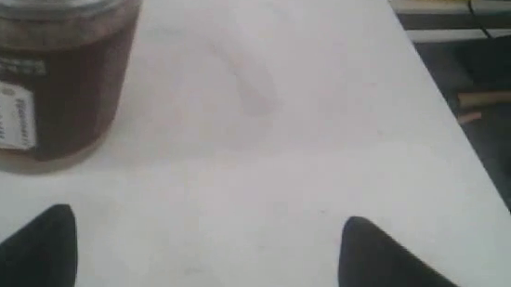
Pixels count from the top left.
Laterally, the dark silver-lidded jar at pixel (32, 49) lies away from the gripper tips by 5.2 centimeters left.
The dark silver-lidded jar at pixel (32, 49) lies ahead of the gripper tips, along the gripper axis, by 3.3 centimeters.
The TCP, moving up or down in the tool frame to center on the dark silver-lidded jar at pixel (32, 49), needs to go 4.5 centimeters up.
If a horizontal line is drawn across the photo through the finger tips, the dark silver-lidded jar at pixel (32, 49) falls above it.
